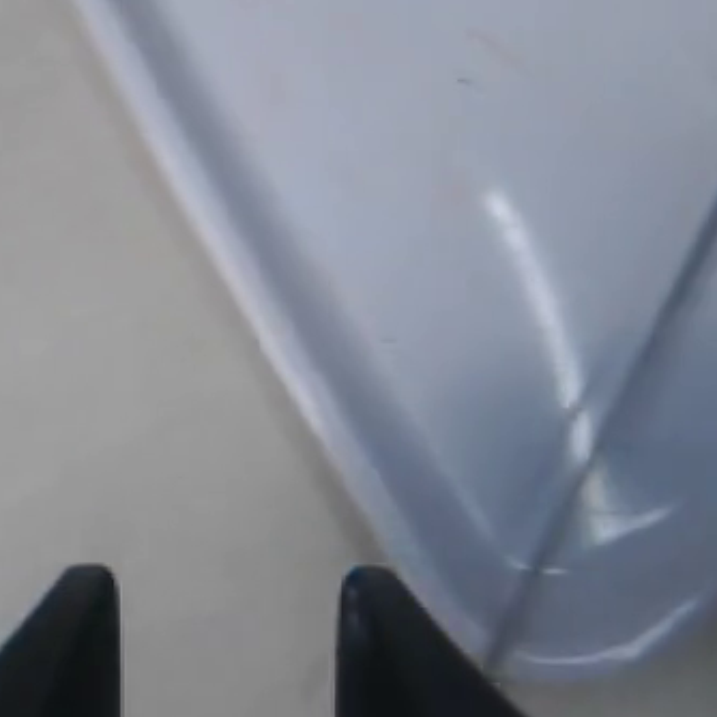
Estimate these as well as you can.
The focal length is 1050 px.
Distance from the claw tips to the tray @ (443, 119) is estimated at 13.5 cm.
